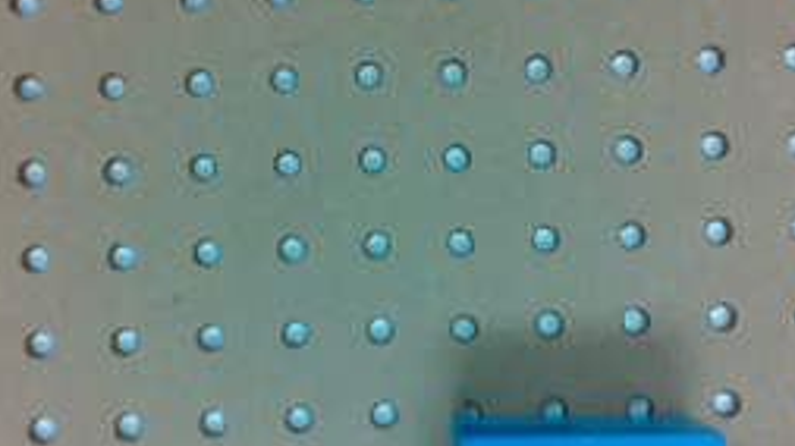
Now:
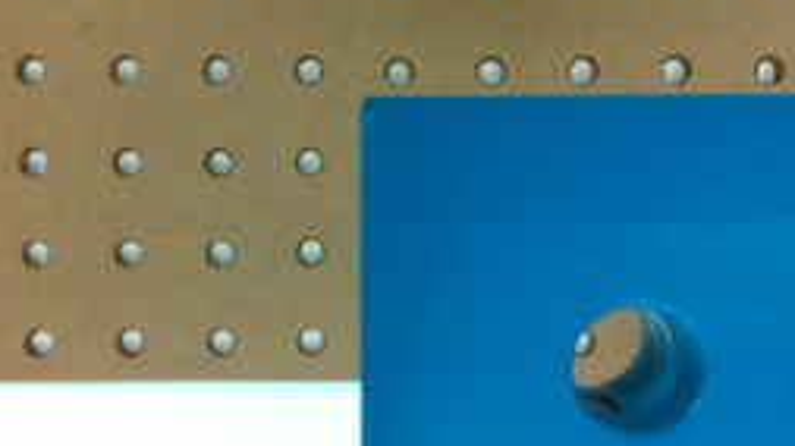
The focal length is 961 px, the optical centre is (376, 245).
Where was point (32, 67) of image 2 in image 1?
[125, 338]
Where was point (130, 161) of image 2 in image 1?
[215, 421]
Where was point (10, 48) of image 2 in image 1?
[106, 323]
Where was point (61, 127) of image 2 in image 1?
[152, 393]
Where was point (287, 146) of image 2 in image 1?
[362, 401]
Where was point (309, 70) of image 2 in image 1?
[380, 328]
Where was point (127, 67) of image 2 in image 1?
[211, 333]
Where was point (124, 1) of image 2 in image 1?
[209, 275]
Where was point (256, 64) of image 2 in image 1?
[331, 327]
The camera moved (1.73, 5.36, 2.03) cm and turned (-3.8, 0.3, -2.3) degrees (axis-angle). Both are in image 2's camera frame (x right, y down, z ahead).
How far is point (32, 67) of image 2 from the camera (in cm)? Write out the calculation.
In image 1: (125, 338)
Lens distortion: small
Corrected for the turn = (125, 338) rotated by (3.8, -0.3, 2.3) degrees = (118, 264)
Parallax in y = 264 − 67 = 197 px
Pixels from centre = 264 − 245 = 19 px
Depth = (focal length × move down − pixels from centre × move ahead) ÷ parallax = (961 × 5.36 − 19 × 2.03) ÷ 197 = (5150.96 − 38.57) ÷ 197 = 5112.39 ÷ 197 = 26.0 cm
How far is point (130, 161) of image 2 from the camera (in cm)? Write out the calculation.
In image 1: (215, 421)
Lens distortion: small
Corrected for the turn = (215, 421) rotated by (3.8, -0.3, 2.3) degrees = (206, 349)
Parallax in y = 349 − 161 = 188 px
Pixels from centre = 349 − 245 = 104 px
Depth = (focal length × move down − pixels from centre × move ahead) ÷ parallax = (961 × 5.36 − 104 × 2.03) ÷ 188 = (5150.96 − 211.12) ÷ 188 = 4939.84 ÷ 188 = 26.3 cm
